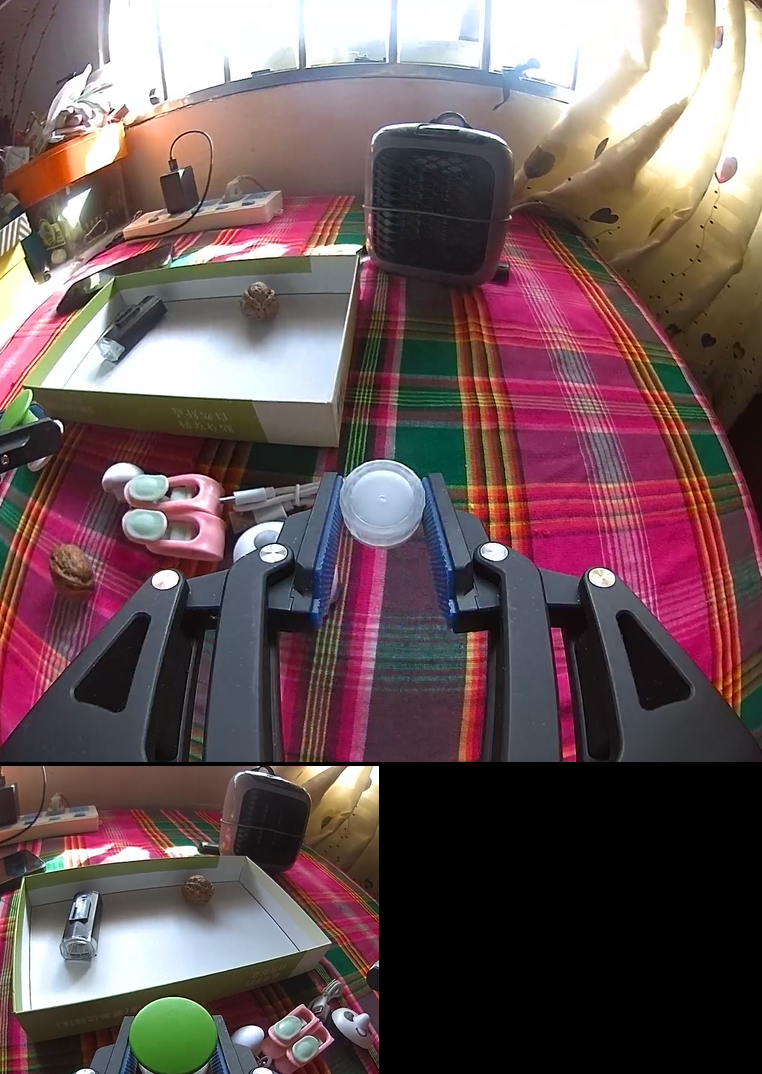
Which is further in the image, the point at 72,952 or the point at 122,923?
the point at 122,923

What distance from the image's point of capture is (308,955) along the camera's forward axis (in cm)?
20.0

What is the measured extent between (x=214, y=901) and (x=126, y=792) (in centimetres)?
38.0

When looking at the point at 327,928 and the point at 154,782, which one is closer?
the point at 327,928

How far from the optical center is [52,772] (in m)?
0.434

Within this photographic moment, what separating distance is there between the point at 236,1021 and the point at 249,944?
83 millimetres

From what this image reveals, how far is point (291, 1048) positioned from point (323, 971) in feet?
0.379

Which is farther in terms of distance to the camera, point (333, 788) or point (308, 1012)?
point (333, 788)

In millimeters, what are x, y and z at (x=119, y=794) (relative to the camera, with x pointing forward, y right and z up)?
(513, -142, 271)

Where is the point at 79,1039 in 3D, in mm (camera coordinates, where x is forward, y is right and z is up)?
(144, -68, -73)

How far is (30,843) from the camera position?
0.346 m

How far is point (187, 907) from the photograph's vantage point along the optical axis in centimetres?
26.4

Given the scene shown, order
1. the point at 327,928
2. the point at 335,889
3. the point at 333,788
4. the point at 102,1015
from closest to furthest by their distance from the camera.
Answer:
1. the point at 102,1015
2. the point at 327,928
3. the point at 335,889
4. the point at 333,788

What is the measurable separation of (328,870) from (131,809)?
1.366ft

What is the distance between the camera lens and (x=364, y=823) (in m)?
0.625

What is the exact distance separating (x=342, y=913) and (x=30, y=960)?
372 mm

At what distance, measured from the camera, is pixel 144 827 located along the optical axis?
43.5cm

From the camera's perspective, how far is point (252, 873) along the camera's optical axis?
0.297 metres

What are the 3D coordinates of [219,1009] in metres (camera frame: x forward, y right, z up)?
(0.181, 0.022, -0.063)

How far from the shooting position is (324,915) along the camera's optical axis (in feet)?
1.027

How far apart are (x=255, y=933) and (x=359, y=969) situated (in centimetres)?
12.7

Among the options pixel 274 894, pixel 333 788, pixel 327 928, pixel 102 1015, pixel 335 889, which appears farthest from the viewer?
pixel 333 788

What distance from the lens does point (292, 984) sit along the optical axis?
212mm
